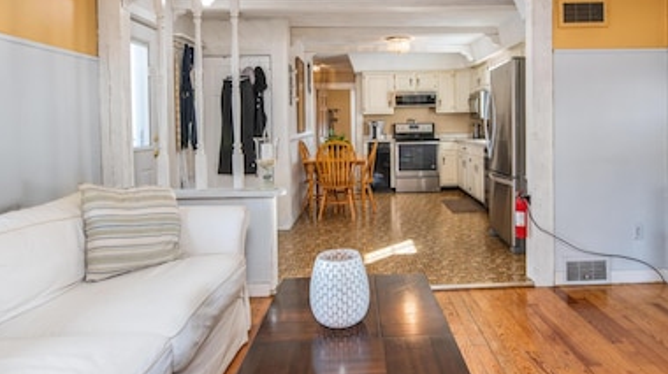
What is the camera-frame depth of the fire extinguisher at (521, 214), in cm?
357.8
